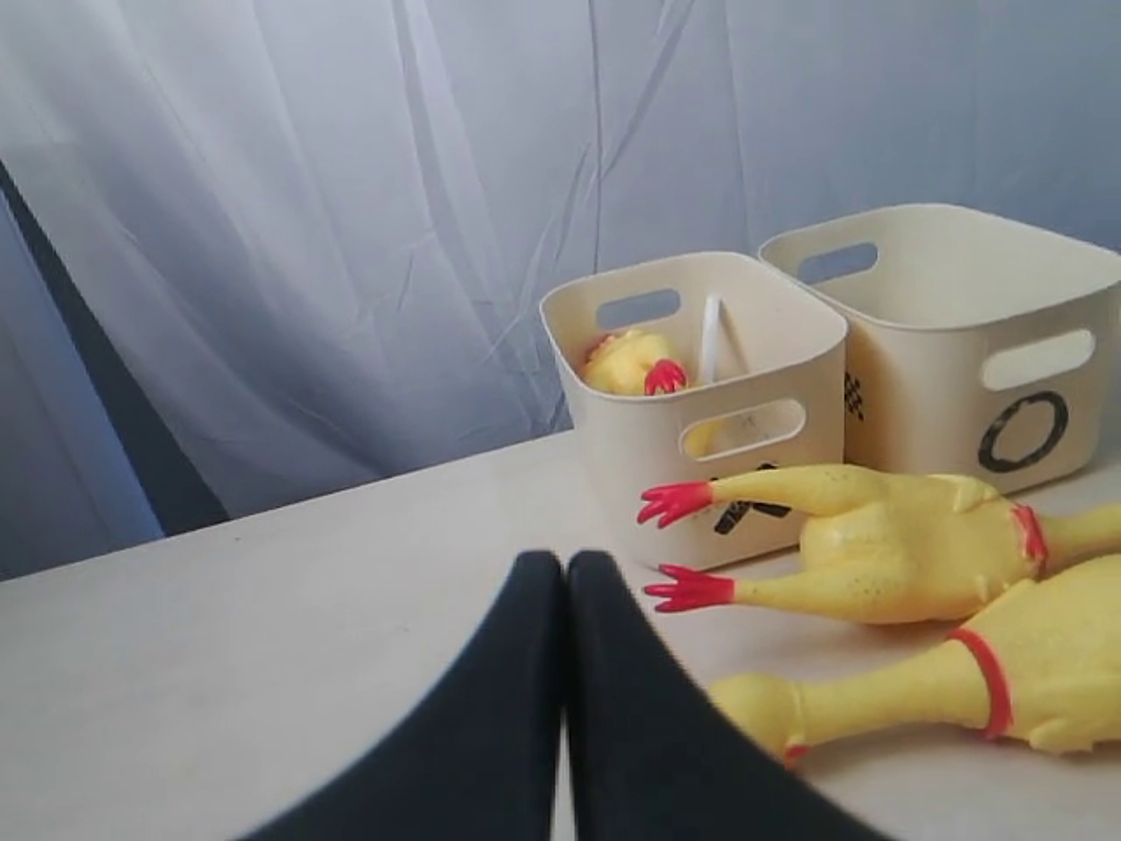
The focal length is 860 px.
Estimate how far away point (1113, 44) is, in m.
0.887
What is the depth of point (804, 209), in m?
0.911
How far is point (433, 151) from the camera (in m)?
0.813
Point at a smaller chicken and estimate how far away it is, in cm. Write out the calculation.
Position in the image: (901, 547)
Opposite edges: (873, 623), (882, 474)
Apparent size = sqrt((882 - 873)^2 + (623 - 474)^2) = 149 px
Physical size ≈ 8.4 cm
Depth = focal length * physical size / apparent size = 860 * 8.4 / 149 = 48.5 cm
